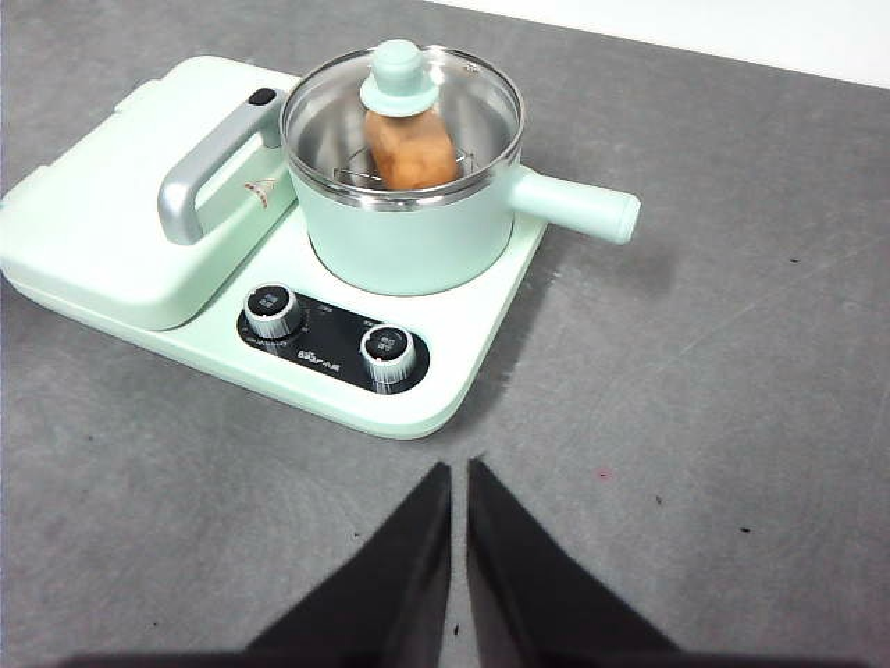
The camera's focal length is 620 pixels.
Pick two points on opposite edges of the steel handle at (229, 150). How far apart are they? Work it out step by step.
True size: about 13.0 cm
Opposite edges: (164, 228), (281, 91)
Size in pixels = sqrt((281 - 164)^2 + (228 - 91)^2) = 180 px
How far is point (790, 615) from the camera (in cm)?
35.8
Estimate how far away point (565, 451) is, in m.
0.42
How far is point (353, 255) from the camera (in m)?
0.41
